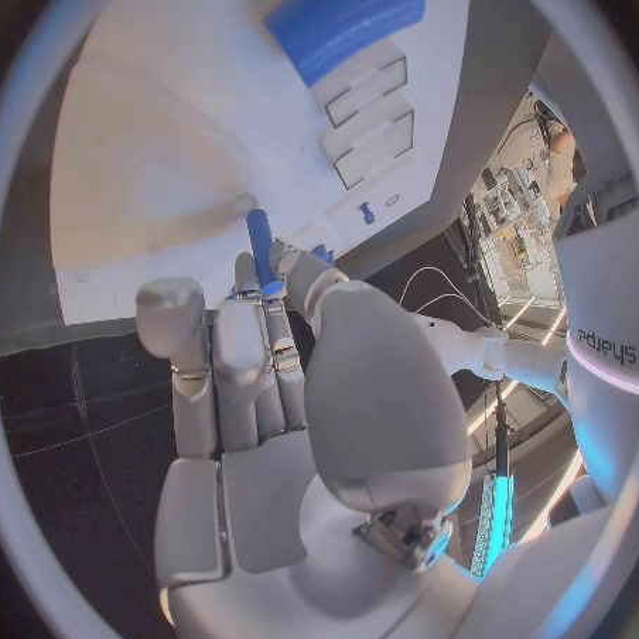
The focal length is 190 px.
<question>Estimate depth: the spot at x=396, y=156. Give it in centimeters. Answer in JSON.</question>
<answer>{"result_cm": 12.9}</answer>
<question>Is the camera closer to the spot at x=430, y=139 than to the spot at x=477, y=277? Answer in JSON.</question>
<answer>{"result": true}</answer>
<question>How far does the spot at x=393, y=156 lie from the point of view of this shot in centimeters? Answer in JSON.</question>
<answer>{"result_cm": 12.9}</answer>
